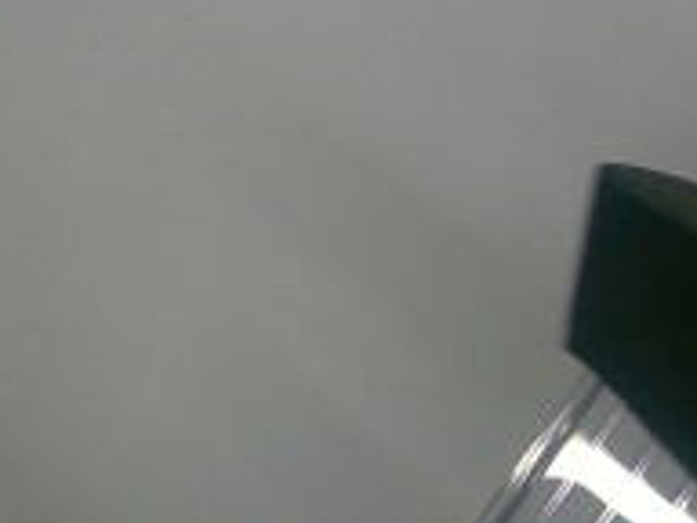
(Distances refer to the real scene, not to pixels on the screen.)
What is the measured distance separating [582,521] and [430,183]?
93 millimetres

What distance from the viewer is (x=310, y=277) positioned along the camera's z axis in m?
0.220

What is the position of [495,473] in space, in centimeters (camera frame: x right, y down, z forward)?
(3.3, 5.0, 19.8)

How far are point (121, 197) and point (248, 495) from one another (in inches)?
3.79

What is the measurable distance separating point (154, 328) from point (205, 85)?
0.269 feet

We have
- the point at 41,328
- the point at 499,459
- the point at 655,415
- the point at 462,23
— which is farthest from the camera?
the point at 462,23

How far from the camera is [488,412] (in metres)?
0.203

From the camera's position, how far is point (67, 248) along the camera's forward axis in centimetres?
22.9

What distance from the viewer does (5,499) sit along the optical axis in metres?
0.201

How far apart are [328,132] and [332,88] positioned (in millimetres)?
15

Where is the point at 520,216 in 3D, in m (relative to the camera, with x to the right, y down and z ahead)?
(0.045, -0.012, 0.223)

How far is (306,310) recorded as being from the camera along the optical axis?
8.51 inches

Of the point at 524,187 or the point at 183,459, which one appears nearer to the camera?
the point at 183,459

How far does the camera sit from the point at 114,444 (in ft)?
0.674

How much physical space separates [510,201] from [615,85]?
0.046 meters

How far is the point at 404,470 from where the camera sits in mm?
199

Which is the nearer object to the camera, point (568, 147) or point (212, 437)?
point (212, 437)

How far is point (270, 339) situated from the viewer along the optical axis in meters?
0.214

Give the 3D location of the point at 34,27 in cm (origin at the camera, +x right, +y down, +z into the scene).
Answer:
(-11.2, -8.4, 26.4)

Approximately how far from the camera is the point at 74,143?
0.798 ft

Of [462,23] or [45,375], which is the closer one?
[45,375]

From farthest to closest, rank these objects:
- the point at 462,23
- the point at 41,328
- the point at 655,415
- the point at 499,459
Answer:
the point at 462,23, the point at 41,328, the point at 499,459, the point at 655,415

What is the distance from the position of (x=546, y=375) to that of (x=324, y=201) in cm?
7.4
